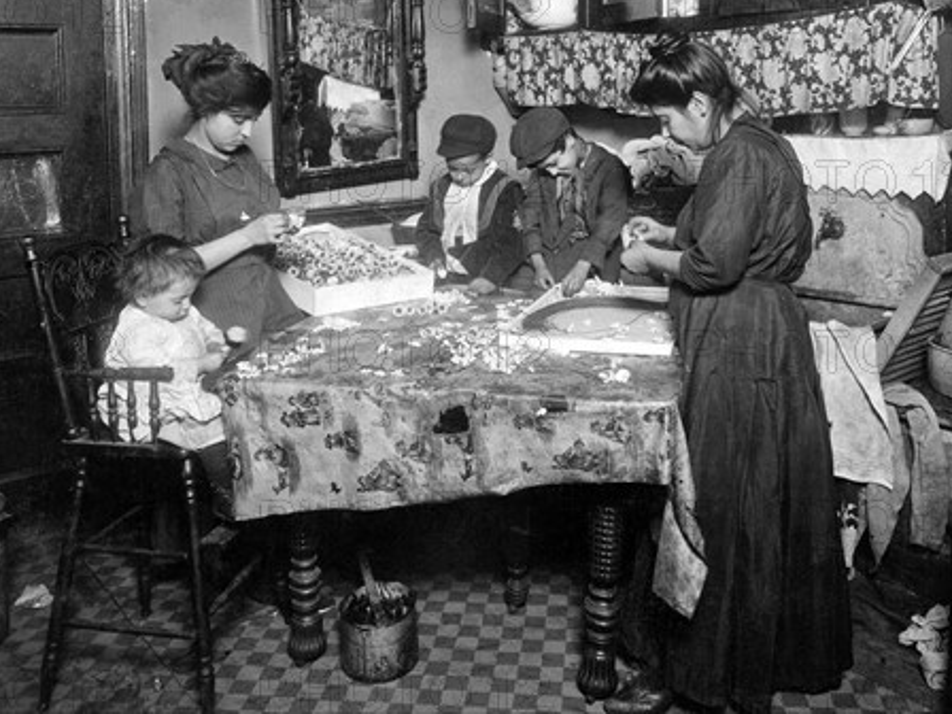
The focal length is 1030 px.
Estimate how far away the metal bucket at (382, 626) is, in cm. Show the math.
Edges: (378, 582), (378, 683)
Actual size ≈ 34.1 cm
Size in pixels = 683 - 582 = 101 px
Distance from the camera = focal length × actual size / size in pixels = 1030 × 34.1 / 101 = 347.8 cm
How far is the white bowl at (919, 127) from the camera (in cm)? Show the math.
Edges: (899, 127), (935, 126)
Actual size ≈ 15.2 cm
Size in pixels = √((935 - 899)² + (127 - 126)²) = 36 px
Distance from the camera = focal length × actual size / size in pixels = 1030 × 15.2 / 36 = 434.9 cm
